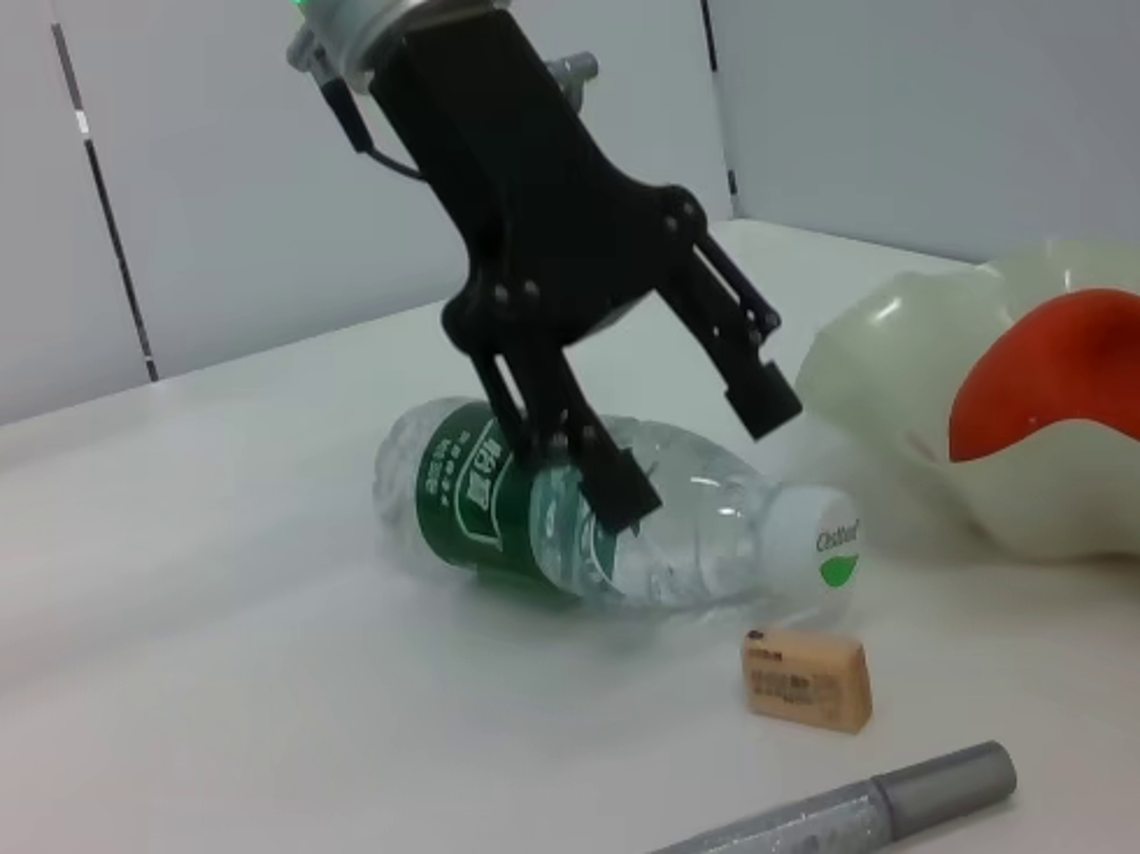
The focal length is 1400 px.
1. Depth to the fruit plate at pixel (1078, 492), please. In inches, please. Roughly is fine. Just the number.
16
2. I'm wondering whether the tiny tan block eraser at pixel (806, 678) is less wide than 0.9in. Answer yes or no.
No.
